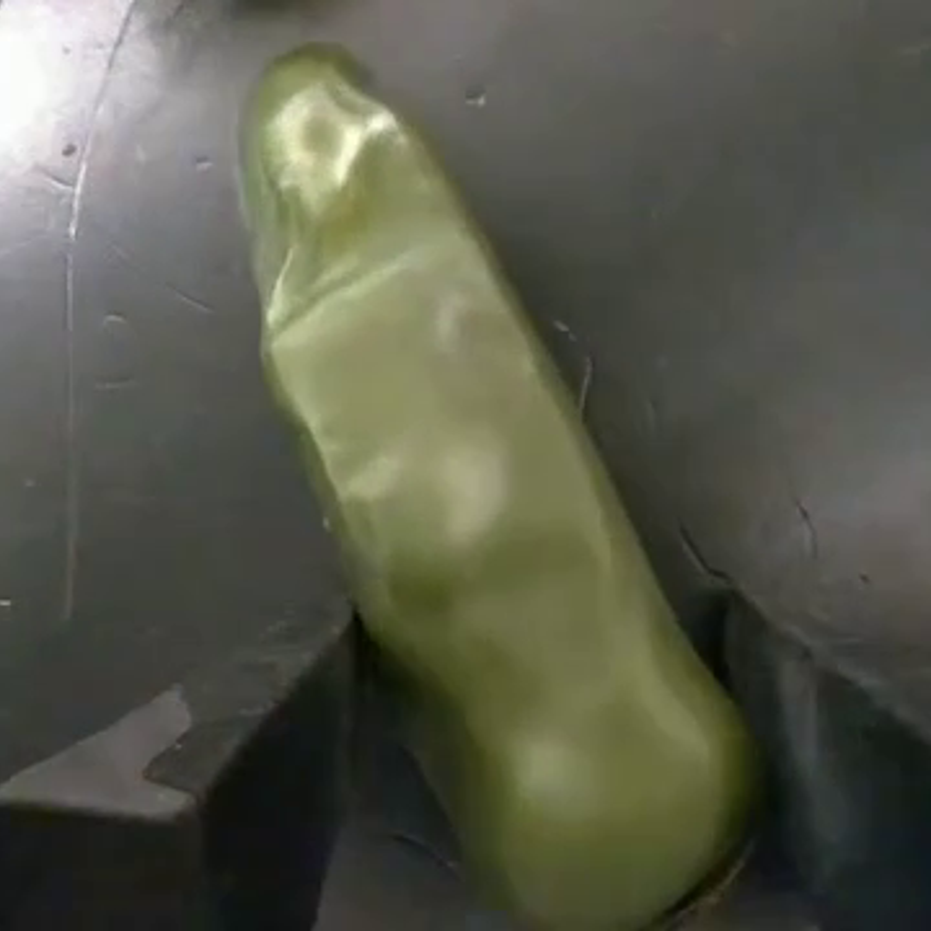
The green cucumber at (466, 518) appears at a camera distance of 0.092 metres.
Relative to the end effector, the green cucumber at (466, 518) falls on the left.
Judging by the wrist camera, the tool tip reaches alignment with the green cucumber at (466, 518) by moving up.
